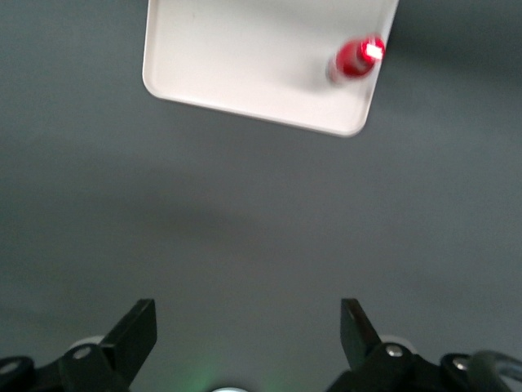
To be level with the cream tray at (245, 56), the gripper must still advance 37.4 cm.
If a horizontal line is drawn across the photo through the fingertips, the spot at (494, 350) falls below it.
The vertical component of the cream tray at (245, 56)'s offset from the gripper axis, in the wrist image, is 22.9 cm up.
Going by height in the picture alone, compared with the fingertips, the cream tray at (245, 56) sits higher.
